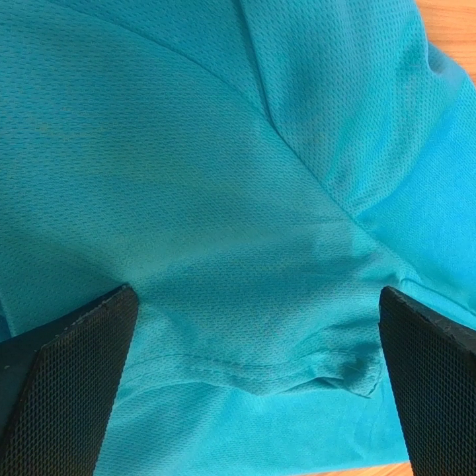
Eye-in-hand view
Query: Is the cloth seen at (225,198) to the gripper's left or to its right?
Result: To bring the tool in line with the cloth seen at (225,198), nudge it left.
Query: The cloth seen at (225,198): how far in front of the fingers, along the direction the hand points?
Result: Looking down the gripper's axis, the fingertips are behind the cloth seen at (225,198) by 0.9 inches.
